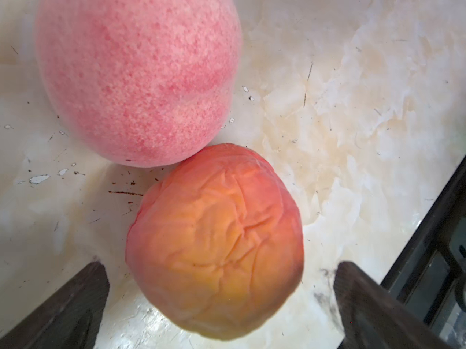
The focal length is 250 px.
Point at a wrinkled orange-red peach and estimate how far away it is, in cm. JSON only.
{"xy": [217, 243], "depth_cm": 8.1}
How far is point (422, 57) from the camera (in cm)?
23.0
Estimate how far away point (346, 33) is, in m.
0.203
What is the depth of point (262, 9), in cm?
17.8
